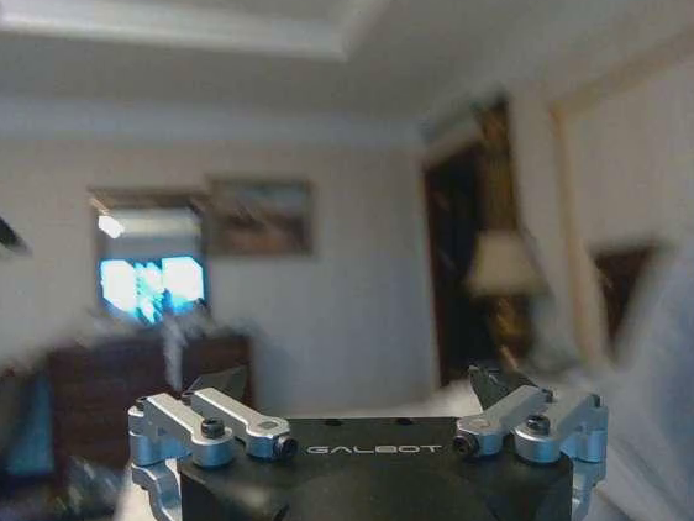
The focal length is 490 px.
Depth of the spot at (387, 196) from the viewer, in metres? About 4.06 metres.
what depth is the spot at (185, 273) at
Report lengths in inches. The spot at (185, 273) sits about 135 inches away.
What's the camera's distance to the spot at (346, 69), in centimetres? I'd estimate 315 centimetres.
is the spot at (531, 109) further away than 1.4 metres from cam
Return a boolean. true
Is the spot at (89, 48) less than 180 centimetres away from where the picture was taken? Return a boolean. false
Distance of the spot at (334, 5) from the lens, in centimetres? The camera is 264 centimetres from the spot at (334, 5).
